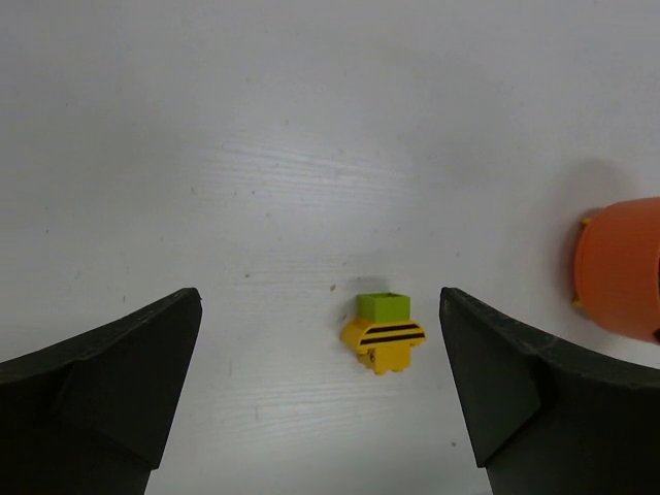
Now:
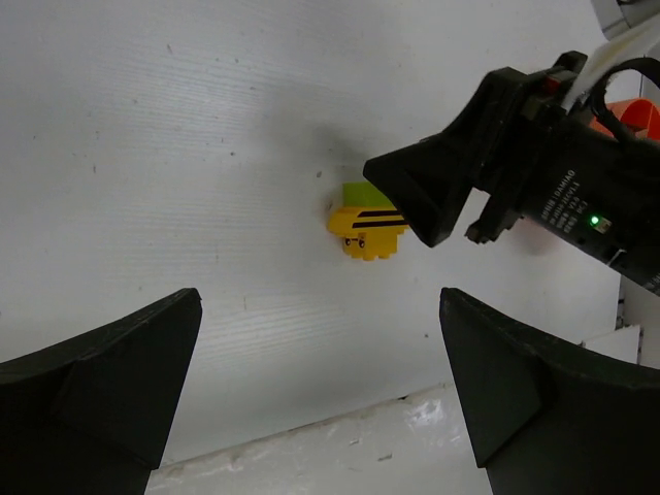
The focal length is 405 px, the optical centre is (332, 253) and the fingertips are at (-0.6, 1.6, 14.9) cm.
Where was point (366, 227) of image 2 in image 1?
[376, 343]
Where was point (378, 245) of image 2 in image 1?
[391, 360]
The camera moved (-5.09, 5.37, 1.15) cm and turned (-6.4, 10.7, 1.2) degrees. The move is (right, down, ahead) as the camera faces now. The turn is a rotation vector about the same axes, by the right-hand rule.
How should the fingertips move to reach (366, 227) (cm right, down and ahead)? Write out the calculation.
Match in image 1: (376, 343)
Lens distortion: small
Corrected for the turn = (376, 343) rotated by (6.4, -10.7, -1.2) degrees = (301, 296)
Shift in y = 296 - 227 = 69 px
Pixels from centre = 296 - 253 = 43 px
Depth = (focal length * move down - pixels from centre * move ahead) / shift = (405 * 5.37 - 43 * 1.15) / 69 = (2174.85 - 49.45) / 69 = 2125.4 / 69 = 30.8 cm
Right of the camera = (x - centre x) * depth / focal length = (366 - 332) * 30.8 / 405 = 2.6 cm
Down from the camera = (y - centre y) * depth / focal length = (227 - 253) * 30.8 / 405 = -2.0 cm
From the fingertips = (right, down, depth) - fingertips = (2.6, -2.0, 30.8) - (-0.6, 1.6, 14.9) = (3.2, -3.6, 15.9) cm
Between the fingers? no
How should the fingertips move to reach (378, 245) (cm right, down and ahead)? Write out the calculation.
Match in image 1: (391, 360)
Lens distortion: small
Corrected for the turn = (391, 360) rotated by (6.4, -10.7, -1.2) degrees = (316, 311)
Shift in y = 311 - 245 = 66 px
Pixels from centre = 311 - 253 = 58 px
Depth = (focal length * move down - pixels from centre * move ahead) / shift = (405 * 5.37 - 58 * 1.15) / 66 = (2174.85 - 66.7) / 66 = 2108.15 / 66 = 31.9 cm
Right of the camera = (x - centre x) * depth / focal length = (378 - 332) * 31.9 / 405 = 3.6 cm
Down from the camera = (y - centre y) * depth / focal length = (245 - 253) * 31.9 / 405 = -0.6 cm
From the fingertips = (right, down, depth) - fingertips = (3.6, -0.6, 31.9) - (-0.6, 1.6, 14.9) = (4.2, -2.2, 17.0) cm
Between the fingers? no
